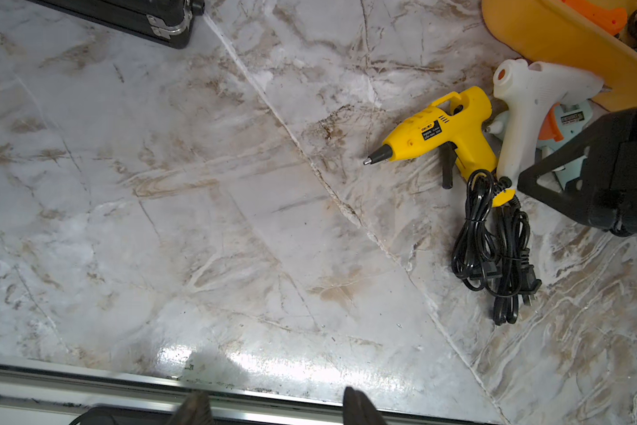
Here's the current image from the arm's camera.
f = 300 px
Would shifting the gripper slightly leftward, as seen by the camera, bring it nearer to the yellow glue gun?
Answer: No.
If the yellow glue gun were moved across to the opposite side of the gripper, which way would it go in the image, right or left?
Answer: Left.
